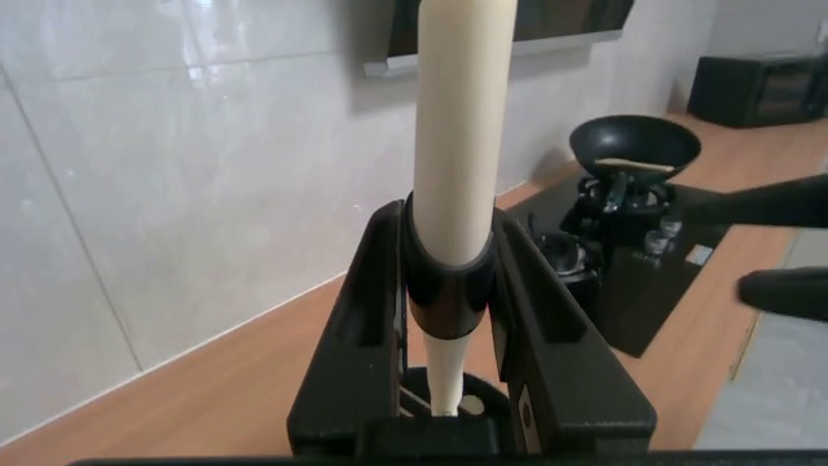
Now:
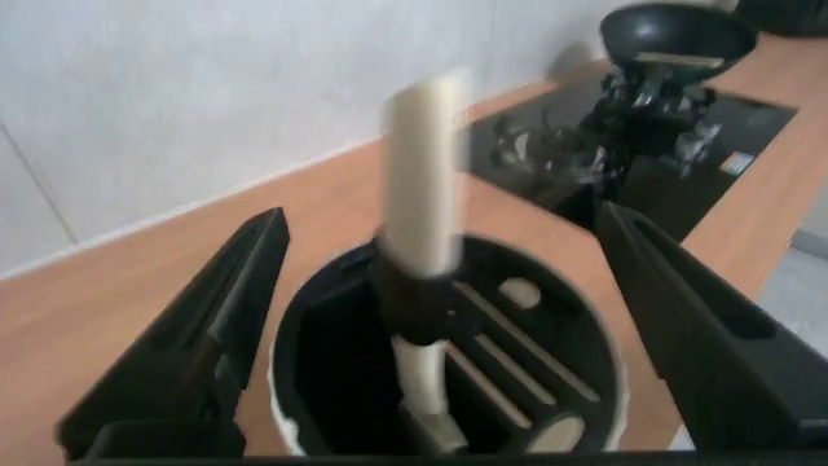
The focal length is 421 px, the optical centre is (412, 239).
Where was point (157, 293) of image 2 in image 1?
[217, 411]
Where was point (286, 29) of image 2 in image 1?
[314, 178]
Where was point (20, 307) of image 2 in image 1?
[105, 432]
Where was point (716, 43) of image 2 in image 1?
[667, 149]
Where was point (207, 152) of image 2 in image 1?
[250, 280]
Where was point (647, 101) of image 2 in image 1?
[615, 208]
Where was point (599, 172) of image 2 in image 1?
[581, 272]
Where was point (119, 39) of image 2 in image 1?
[190, 205]
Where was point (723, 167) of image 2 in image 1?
[689, 258]
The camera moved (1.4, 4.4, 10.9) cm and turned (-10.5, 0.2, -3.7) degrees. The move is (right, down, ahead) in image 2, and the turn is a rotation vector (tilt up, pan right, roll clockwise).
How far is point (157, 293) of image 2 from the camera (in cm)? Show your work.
In image 1: (217, 411)
Lens distortion: small
Corrected for the turn = (217, 411) rotated by (10.5, -0.2, 3.7) degrees = (218, 315)
Disparity in x = 218 - 157 = 61 px
Pixels from centre = 218 - 412 = -194 px
Depth = (focal length · move right - pixels from centre · move ahead) / disparity = (421 · 1.4 - (-194) · 10.9) / 61 = (589.4 - (-2114.6)) / 61 = 2704 / 61 = 44.3 cm
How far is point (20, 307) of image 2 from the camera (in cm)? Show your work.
In image 1: (105, 432)
Lens distortion: small
Corrected for the turn = (105, 432) rotated by (10.5, -0.2, 3.7) degrees = (112, 327)
Disparity in x = 112 - 20 = 92 px
Pixels from centre = 112 - 412 = -300 px
Depth = (focal length · move right - pixels from centre · move ahead) / disparity = (421 · 1.4 - (-300) · 10.9) / 92 = (589.4 - (-3270)) / 92 = 3859.4 / 92 = 42.0 cm
